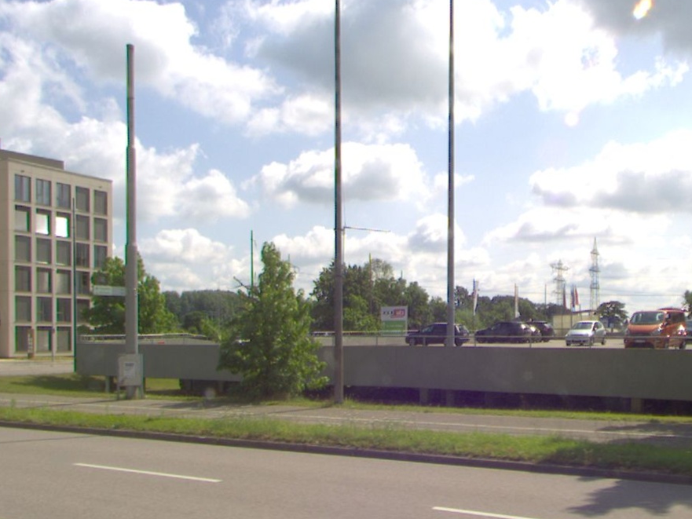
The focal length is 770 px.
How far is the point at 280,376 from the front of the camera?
20528 millimetres

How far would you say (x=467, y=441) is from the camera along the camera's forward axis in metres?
11.1

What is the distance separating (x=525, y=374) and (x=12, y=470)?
14.4 metres

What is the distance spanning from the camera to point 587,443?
1053 cm

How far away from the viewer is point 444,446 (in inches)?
429

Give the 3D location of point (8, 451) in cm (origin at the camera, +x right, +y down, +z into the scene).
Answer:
(-528, 295, 1276)

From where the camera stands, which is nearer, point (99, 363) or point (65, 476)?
point (65, 476)

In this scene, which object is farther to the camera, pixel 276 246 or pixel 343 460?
pixel 276 246

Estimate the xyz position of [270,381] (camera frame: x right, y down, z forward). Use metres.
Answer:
(-1.97, 3.17, 20.94)

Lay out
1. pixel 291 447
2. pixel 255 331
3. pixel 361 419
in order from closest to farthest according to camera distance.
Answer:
pixel 291 447, pixel 361 419, pixel 255 331

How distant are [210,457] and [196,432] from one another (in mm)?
2600

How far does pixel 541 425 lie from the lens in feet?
44.7

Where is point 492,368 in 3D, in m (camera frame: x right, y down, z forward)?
(4.30, 3.07, 22.11)

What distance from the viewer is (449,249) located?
23.8 m

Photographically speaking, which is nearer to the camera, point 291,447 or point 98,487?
point 98,487

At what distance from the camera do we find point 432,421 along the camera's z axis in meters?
14.9

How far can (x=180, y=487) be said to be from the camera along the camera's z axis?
352 inches

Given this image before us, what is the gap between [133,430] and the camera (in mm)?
15043

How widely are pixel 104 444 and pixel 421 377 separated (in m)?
11.8

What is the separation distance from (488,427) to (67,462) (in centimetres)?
688

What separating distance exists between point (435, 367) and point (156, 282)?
107 feet

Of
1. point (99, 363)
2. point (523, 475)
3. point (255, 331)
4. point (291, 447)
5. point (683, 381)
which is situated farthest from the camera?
point (99, 363)

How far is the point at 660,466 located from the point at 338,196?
11699mm
